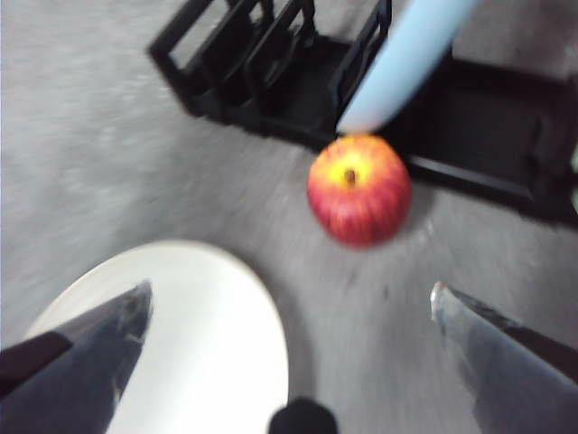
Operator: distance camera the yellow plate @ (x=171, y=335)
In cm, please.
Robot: 29.8
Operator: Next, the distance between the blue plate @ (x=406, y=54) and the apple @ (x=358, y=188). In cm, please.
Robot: 8.4
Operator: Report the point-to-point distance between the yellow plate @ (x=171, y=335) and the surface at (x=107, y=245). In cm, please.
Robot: 10.4
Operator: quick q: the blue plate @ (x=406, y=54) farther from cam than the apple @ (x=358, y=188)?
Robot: No.
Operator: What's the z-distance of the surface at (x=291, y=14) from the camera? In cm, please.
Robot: 32.8
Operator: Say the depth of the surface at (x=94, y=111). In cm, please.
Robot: 43.1
